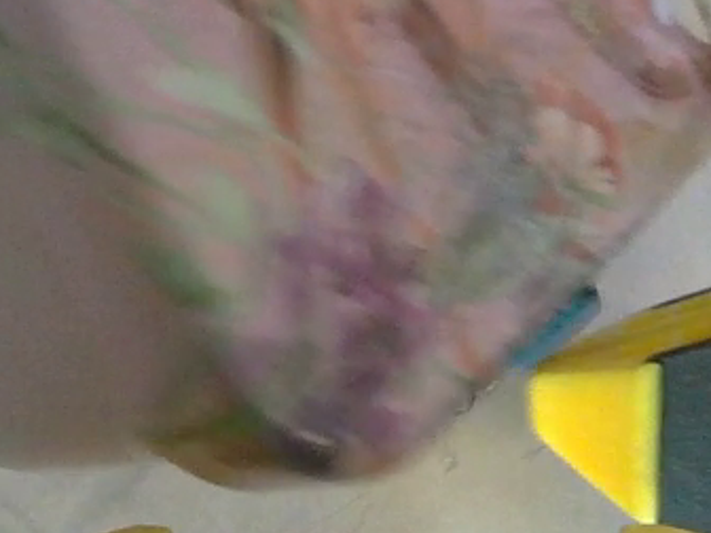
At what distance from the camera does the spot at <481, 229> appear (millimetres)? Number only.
83
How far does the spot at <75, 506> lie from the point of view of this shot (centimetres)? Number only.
13.5
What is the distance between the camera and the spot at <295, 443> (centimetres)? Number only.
6.3
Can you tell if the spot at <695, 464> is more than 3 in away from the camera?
yes
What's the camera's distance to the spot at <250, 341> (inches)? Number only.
2.5
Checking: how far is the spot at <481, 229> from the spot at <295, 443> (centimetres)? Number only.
3.1
